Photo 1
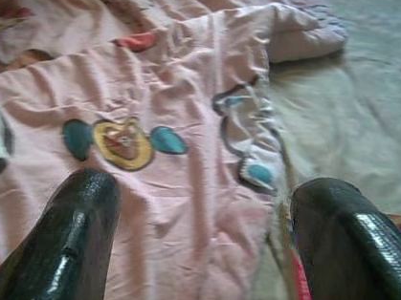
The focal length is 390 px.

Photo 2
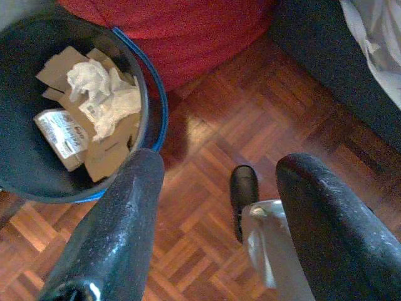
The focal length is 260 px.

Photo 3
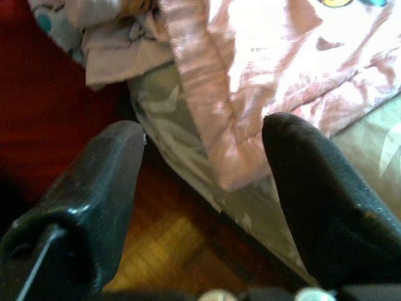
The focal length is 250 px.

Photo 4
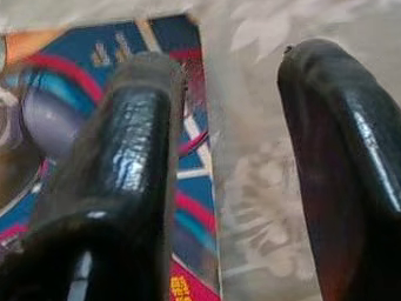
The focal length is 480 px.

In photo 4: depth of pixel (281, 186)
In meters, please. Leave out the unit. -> 0.195
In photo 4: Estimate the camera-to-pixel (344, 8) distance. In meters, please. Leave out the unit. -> 0.235
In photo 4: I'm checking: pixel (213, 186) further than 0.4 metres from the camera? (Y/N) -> N.
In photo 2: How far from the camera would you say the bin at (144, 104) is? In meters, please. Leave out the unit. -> 0.378
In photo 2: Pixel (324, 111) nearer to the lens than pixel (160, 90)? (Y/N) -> N.
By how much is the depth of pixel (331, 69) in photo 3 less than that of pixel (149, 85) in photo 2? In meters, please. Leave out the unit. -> 0.166
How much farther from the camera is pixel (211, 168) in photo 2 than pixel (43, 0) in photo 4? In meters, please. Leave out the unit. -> 0.412
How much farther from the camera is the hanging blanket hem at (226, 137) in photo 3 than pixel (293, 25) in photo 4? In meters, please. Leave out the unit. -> 0.055
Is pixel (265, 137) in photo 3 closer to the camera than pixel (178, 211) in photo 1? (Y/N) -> Y.
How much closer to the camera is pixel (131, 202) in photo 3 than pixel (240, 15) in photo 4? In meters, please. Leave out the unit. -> 0.155
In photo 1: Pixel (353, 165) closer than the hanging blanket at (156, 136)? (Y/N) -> N.
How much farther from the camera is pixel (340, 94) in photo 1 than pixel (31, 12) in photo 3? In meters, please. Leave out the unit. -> 0.246
